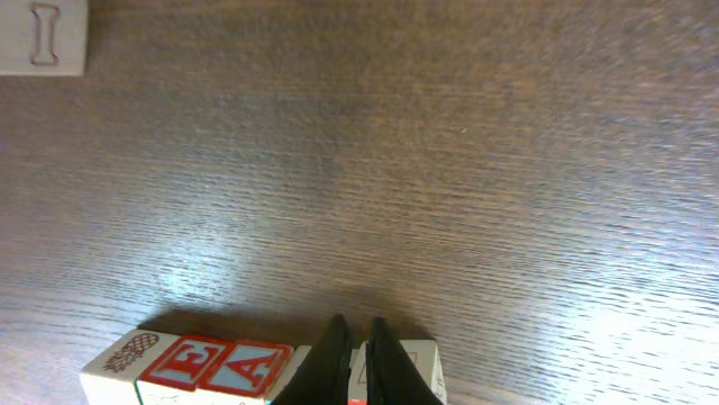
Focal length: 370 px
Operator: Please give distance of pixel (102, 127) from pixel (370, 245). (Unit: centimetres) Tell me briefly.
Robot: About 12.0 centimetres apart.
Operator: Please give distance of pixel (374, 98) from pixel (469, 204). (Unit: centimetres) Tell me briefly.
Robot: About 4.5 centimetres apart.
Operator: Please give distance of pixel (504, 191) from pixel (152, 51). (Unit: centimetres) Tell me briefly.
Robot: About 13.2 centimetres apart.
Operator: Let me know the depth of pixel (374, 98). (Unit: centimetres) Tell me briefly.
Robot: Depth: 11.4 centimetres.
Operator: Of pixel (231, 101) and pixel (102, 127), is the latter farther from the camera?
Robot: Yes
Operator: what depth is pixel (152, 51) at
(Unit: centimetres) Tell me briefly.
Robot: Maybe 13.1 centimetres.
